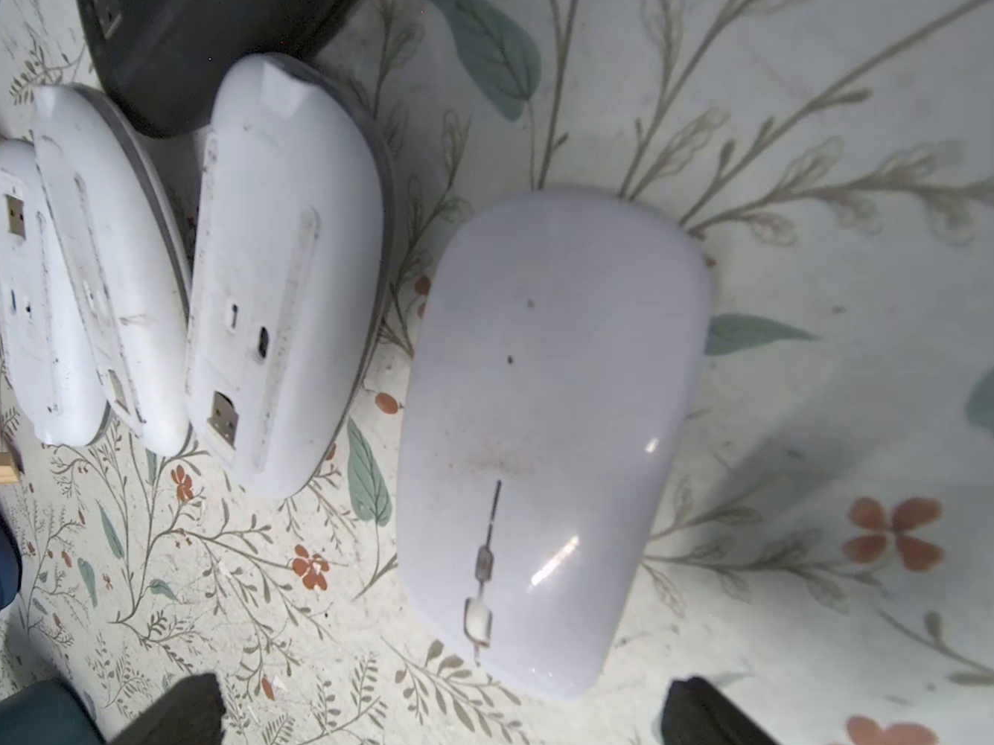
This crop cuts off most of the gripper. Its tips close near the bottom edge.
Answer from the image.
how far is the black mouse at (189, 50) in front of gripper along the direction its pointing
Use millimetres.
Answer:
76
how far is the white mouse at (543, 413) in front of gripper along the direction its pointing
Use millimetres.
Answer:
24
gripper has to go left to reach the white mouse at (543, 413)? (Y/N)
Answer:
N.
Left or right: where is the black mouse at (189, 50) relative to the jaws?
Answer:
left
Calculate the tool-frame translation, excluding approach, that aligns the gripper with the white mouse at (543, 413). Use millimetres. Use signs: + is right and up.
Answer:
18, 46
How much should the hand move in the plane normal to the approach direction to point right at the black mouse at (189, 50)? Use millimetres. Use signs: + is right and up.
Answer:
-61, 107
